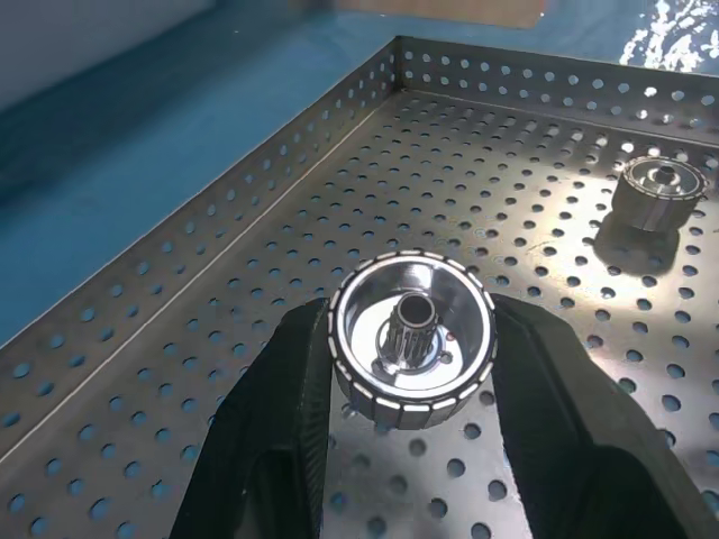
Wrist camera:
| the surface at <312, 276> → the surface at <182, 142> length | 17 centimeters. |
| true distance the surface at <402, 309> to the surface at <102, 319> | 15 centimeters. |
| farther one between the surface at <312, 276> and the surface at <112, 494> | The surface at <312, 276>. |
